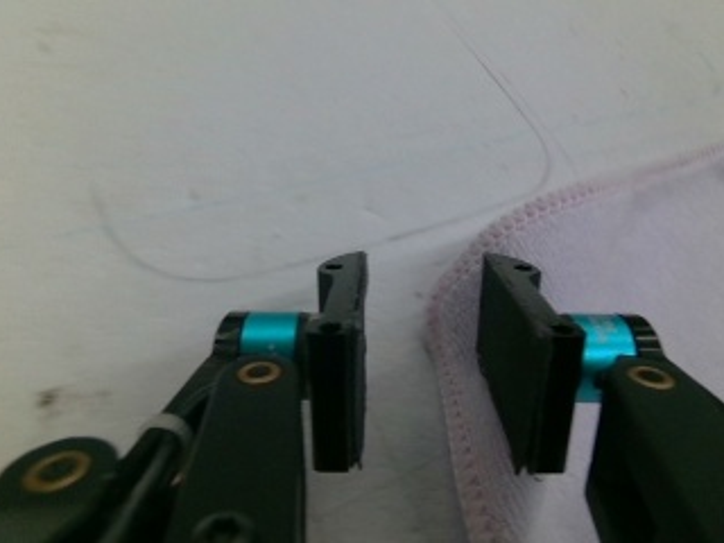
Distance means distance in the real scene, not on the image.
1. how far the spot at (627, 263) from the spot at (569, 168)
4.1 cm
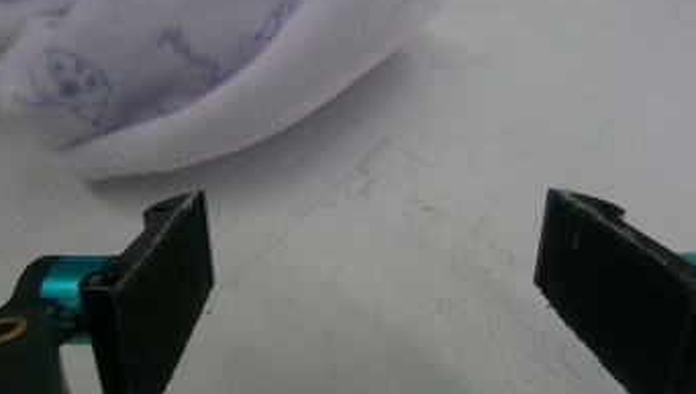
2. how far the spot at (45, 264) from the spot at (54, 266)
0.2 cm
